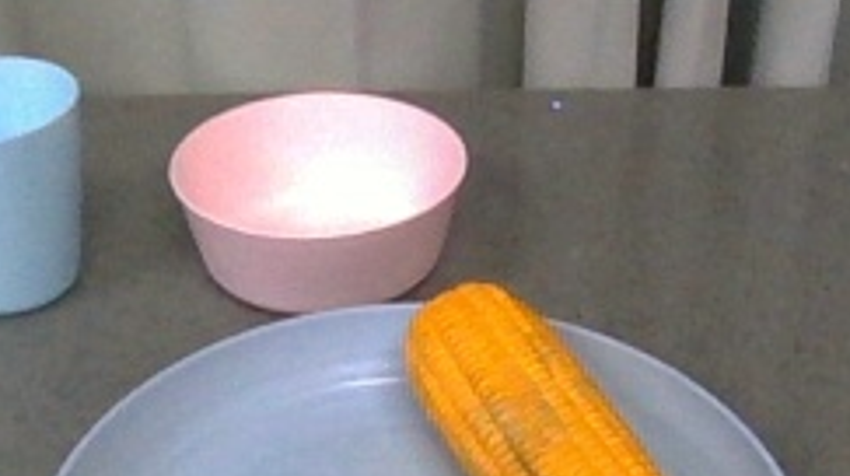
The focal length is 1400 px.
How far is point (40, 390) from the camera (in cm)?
51.6
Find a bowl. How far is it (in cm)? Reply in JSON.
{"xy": [316, 194], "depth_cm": 60.9}
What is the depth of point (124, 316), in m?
0.556
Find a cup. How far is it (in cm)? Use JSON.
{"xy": [12, 253], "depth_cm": 53.6}
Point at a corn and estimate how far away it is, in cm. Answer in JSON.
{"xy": [533, 428], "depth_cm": 41.2}
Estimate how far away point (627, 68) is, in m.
0.727
